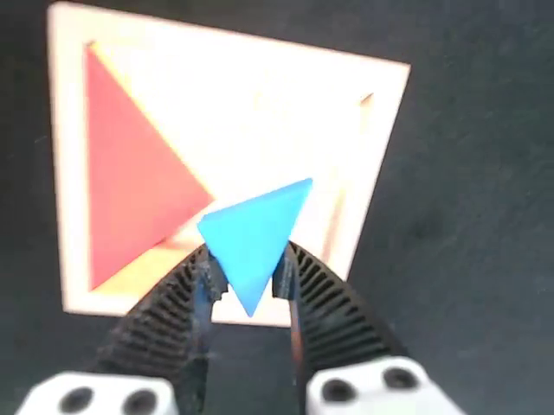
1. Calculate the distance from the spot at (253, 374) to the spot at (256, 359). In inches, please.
0.4 in
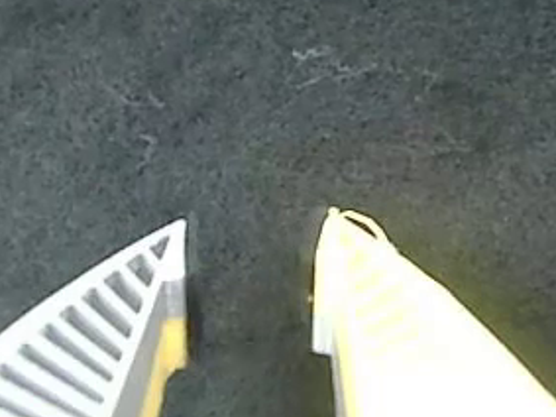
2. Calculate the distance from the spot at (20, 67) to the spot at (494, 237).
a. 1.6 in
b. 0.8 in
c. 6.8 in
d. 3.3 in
d. 3.3 in
